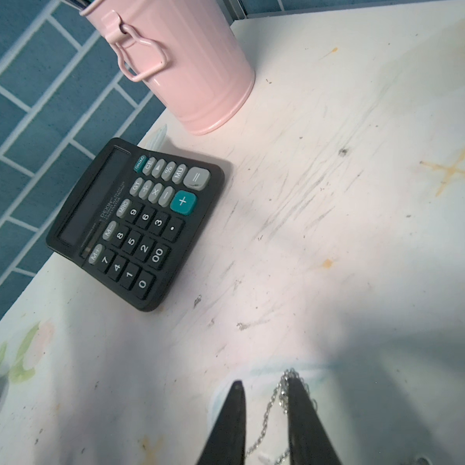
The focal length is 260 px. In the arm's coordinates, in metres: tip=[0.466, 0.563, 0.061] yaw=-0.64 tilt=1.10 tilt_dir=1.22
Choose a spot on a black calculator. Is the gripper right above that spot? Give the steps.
Black calculator: at (128, 225)
Where the gripper would land: (299, 396)
Error right in the picture: about -0.134 m
Error up in the picture: about 0.118 m
Picture right, in the arm's axes = (cos(yaw), sin(yaw)) = (cos(-0.64), sin(-0.64)) = (0.802, -0.597)
Picture up, in the arm's axes = (-sin(yaw), cos(yaw)) = (0.597, 0.802)
Move = error right * picture right + error up * picture up = -0.134 * (0.802, -0.597) + 0.118 * (0.597, 0.802) = (-0.037, 0.175) m
Goal = tip + move = (0.466, 0.563) + (-0.037, 0.175) = (0.429, 0.738) m
Length of the move = sqrt((-0.037)^2 + 0.175^2) = 0.179 m
Lined up (within 0.02 m)? 0.179 >= 0.02, so no
